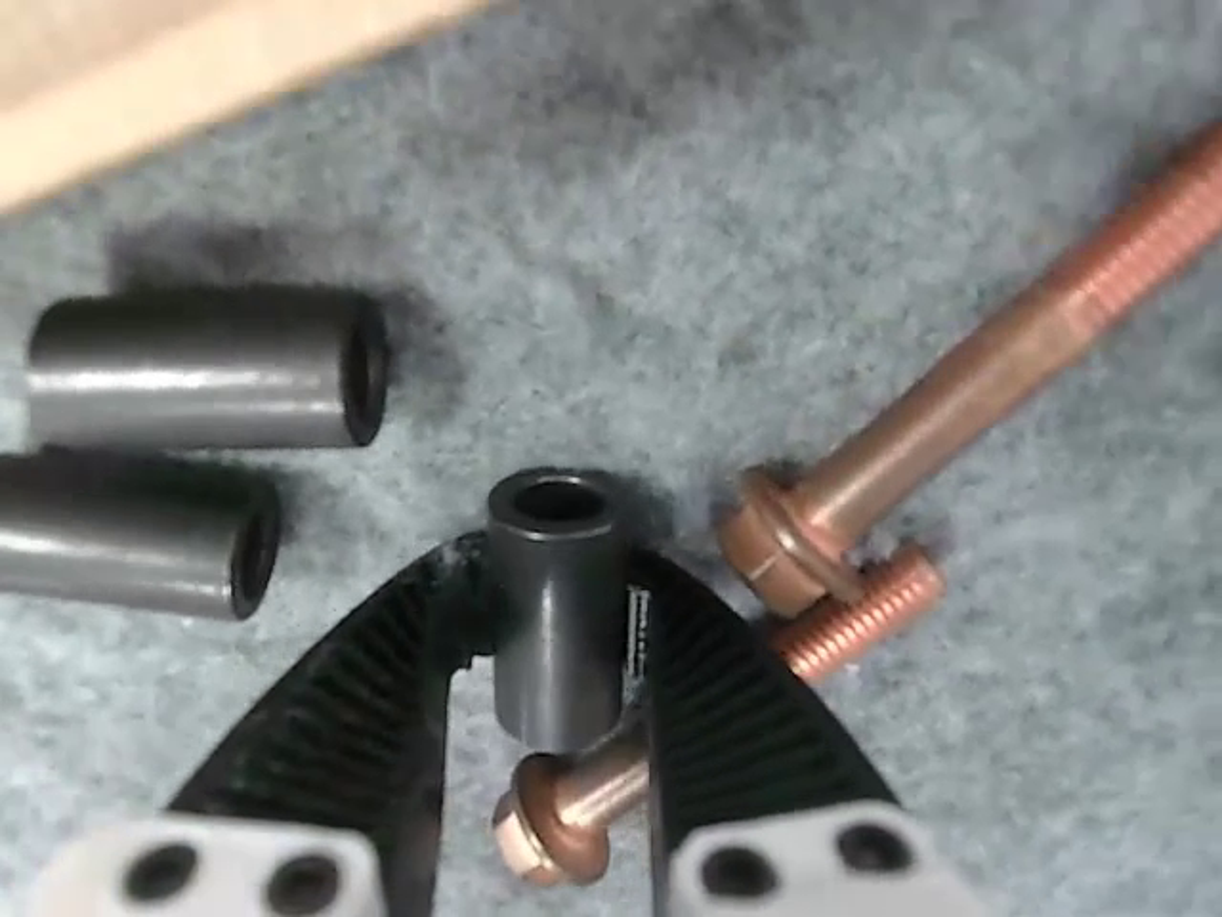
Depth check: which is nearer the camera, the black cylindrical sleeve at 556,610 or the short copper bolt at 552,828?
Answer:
The black cylindrical sleeve
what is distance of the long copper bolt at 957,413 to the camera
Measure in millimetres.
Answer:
About 92 mm
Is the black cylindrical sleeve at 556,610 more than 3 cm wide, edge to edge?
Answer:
No
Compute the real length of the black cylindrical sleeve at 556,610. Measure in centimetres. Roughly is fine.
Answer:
About 3 cm
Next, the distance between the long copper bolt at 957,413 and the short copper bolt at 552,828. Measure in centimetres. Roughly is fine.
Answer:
About 8 cm
